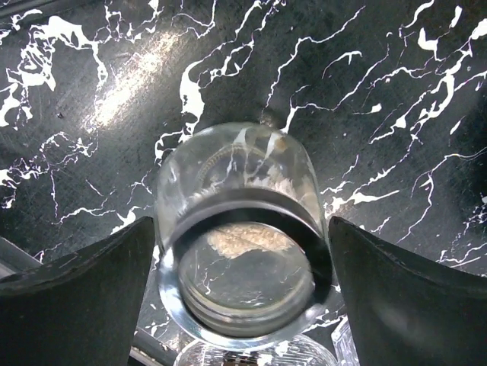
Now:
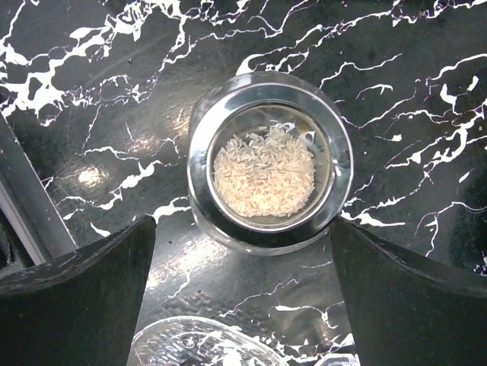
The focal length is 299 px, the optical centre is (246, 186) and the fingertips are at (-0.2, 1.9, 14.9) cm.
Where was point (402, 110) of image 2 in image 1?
[376, 75]
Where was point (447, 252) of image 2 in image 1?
[444, 204]
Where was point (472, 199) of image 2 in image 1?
[466, 147]
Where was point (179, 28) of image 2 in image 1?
[95, 59]
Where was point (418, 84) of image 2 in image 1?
[391, 38]
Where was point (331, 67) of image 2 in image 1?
[284, 50]
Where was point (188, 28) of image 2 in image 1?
[105, 56]
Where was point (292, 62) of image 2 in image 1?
[238, 58]
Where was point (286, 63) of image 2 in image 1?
[232, 62]
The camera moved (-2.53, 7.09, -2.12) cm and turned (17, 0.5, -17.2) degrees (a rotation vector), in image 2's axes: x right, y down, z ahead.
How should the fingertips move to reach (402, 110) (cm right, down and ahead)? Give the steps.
Same point in image 1: (376, 75)
Lens distortion: small
Corrected for the turn = (376, 75) rotated by (-17, -0.5, 17.2) degrees = (380, 207)
Disparity in y = 207 - 110 = 97 px
Pixels from centre = 207 - 186 = 21 px
Depth = (focal length * move down - pixels from centre * move ahead) / disparity = (299 * 7.09 - 21 * (-2.12)) / 97 = (2119.91 - (-44.52)) / 97 = 2164.43 / 97 = 22.3 cm
Right of the camera = (x - centre x) * depth / focal length = (402 - 246) * 22.3 / 299 = 11.6 cm
Down from the camera = (y - centre y) * depth / focal length = (110 - 186) * 22.3 / 299 = -5.7 cm
From the fingertips = (right, down, depth) - fingertips = (11.6, -5.7, 22.3) - (-0.2, 1.9, 14.9) = (11.8, -7.6, 7.4) cm
Would closing now pinch that exact spot? no
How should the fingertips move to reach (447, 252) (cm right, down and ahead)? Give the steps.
Same point in image 1: (444, 204)
Lens distortion: small
Corrected for the turn = (444, 204) rotated by (-17, -0.5, 17.2) degrees = (430, 361)
Disparity in y = 361 - 252 = 109 px
Pixels from centre = 361 - 186 = 175 px
Depth = (focal length * move down - pixels from centre * move ahead) / disparity = (299 * 7.09 - 175 * (-2.12)) / 109 = (2119.91 - (-371)) / 109 = 2490.91 / 109 = 22.9 cm
Right of the camera ≈ 15.6 cm
Down from the camera ≈ 5.1 cm
From the fingertips = (right, down, depth) - fingertips = (15.6, 5.1, 22.9) - (-0.2, 1.9, 14.9) = (15.8, 3.2, 8.0) cm
Would closing now pinch that exact spot? no
